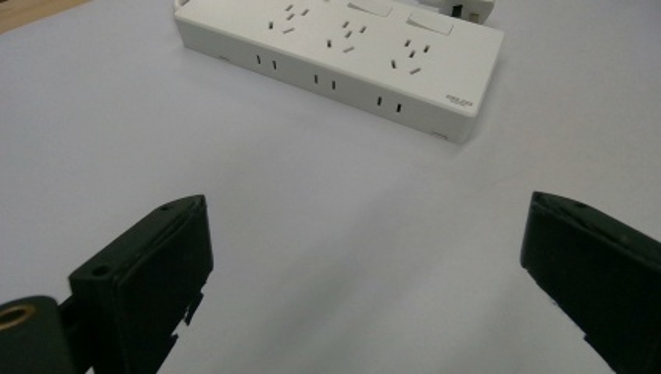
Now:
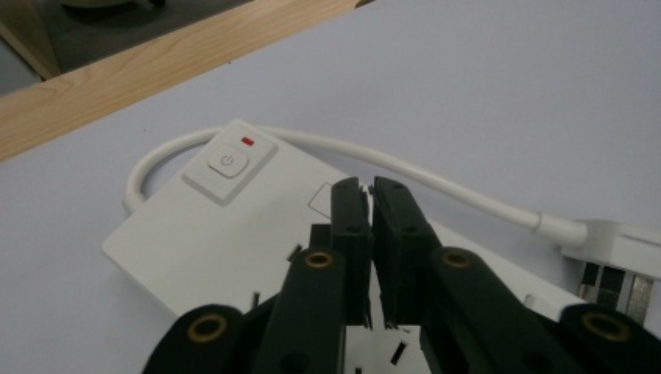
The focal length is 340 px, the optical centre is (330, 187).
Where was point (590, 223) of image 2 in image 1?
out of view
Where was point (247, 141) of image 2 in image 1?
out of view
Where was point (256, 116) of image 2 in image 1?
out of view
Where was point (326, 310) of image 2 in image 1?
on the gripper
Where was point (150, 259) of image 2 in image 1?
[206, 16]
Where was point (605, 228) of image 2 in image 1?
out of view
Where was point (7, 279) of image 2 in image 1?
[105, 58]
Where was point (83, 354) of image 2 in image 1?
[167, 81]
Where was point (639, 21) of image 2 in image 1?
out of view
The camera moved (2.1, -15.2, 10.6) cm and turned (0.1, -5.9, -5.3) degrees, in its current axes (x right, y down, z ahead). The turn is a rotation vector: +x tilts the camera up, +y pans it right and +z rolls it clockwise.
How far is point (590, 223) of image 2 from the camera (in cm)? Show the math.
Match in image 1: out of view, so can't triangulate
Estimated depth ≈ 13.2 cm
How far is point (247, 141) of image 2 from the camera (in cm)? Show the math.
Match in image 1: out of view, so can't triangulate
Estimated depth ≈ 16.0 cm
